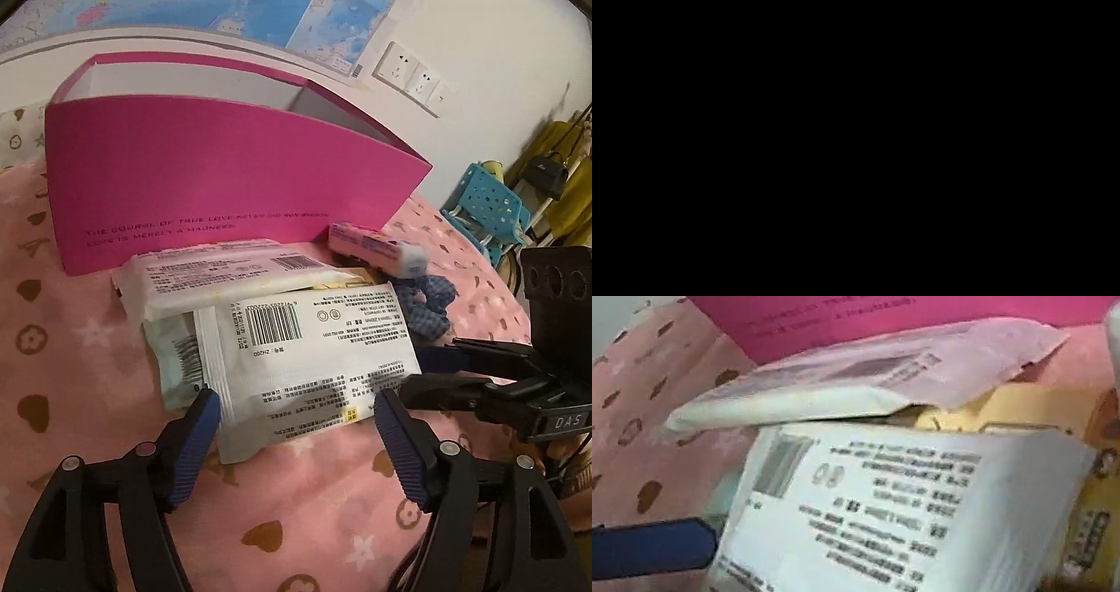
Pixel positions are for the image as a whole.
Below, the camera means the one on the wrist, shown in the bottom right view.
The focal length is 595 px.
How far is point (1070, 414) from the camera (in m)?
0.13
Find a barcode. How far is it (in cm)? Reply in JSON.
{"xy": [781, 468], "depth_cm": 17.3}
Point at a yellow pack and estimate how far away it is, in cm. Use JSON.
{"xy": [1102, 503], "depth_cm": 11.1}
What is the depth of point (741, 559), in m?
0.17
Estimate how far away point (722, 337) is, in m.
0.35
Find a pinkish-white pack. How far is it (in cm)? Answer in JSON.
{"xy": [860, 378], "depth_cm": 15.8}
